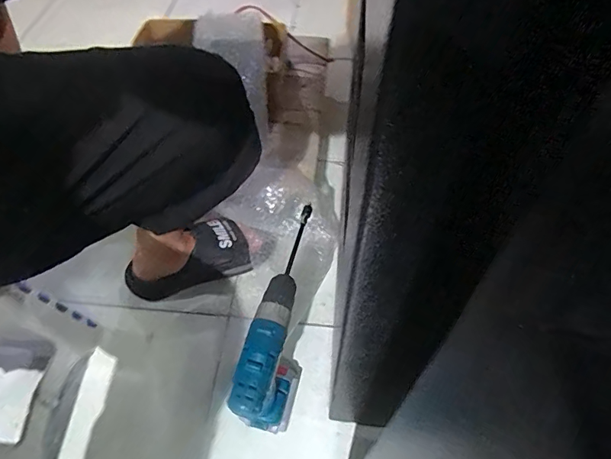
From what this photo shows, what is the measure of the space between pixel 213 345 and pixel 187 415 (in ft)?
0.377

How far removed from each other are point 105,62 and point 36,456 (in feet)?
1.842

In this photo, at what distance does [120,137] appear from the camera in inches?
16.10

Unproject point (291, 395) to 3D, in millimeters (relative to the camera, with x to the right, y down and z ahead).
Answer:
(-23, 256, 688)

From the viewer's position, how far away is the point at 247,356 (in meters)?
0.541

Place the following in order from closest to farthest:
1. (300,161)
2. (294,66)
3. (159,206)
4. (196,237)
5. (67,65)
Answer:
1. (67,65)
2. (159,206)
3. (196,237)
4. (300,161)
5. (294,66)

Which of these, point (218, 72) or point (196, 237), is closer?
point (218, 72)

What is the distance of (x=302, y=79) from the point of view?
1009mm

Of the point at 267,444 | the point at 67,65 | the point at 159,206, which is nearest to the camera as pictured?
the point at 67,65

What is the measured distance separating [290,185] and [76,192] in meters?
0.421

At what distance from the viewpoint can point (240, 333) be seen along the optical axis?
2.536 ft

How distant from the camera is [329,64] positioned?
108.3 cm

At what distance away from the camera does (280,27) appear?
964 millimetres

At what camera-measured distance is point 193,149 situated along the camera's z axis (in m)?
0.449

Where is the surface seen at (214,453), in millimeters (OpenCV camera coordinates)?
(-136, 336, 667)

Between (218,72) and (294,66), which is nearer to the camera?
(218,72)

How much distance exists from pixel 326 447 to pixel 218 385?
197 mm

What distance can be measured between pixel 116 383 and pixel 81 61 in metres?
0.527

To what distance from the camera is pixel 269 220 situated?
798 mm

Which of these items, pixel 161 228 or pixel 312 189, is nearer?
pixel 161 228

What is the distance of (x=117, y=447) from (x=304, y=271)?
0.405 m

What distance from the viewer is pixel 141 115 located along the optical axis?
1.314 feet

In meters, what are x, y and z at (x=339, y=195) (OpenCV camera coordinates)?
(0.076, -0.078, 1.014)
